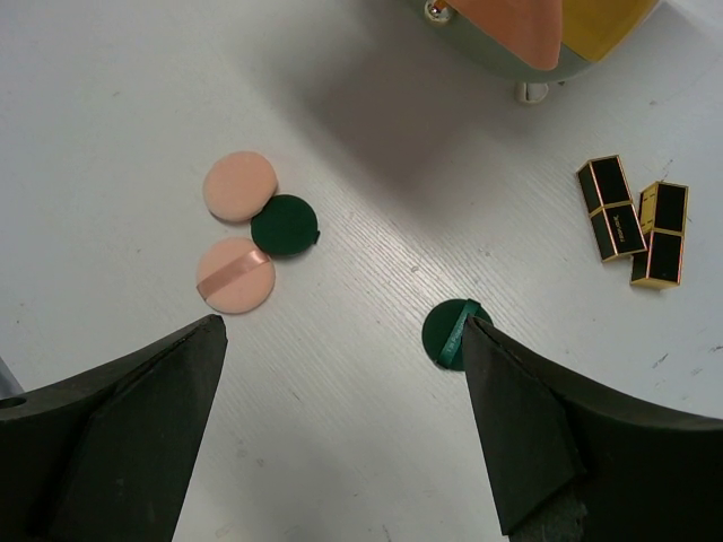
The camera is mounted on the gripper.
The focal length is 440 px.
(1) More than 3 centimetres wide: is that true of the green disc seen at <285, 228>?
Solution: yes
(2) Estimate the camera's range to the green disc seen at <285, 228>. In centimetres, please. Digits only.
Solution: 34.0
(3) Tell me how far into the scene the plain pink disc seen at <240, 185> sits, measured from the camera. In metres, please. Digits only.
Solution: 0.346
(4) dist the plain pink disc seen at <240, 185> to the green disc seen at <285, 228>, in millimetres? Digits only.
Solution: 51
